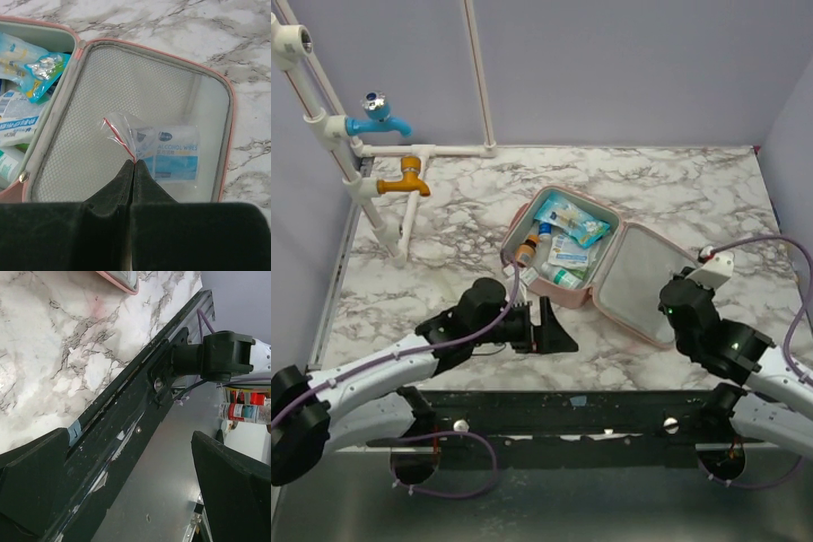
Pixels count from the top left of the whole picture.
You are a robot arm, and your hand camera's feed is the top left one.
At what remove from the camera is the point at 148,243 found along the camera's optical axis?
0.099 feet

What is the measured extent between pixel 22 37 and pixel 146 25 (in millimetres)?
209

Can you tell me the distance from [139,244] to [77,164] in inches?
9.37

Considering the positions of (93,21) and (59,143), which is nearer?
(59,143)

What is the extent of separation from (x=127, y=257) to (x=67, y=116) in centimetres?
22.4

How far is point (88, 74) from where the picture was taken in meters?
0.291

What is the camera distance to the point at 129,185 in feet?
0.324

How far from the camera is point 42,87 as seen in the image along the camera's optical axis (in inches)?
13.06

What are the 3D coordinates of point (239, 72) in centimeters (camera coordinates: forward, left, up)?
(32.7, -15.7, 9.5)

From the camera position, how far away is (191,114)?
1.053 feet

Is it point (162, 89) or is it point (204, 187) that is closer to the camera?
point (204, 187)

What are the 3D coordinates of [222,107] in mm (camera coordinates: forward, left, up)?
(315, -126, 40)

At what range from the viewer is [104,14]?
42.5 cm

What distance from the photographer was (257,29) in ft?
1.129

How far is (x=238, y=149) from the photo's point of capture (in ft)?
0.957

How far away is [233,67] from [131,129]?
0.841 feet

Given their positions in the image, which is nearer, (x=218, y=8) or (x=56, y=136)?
(x=56, y=136)
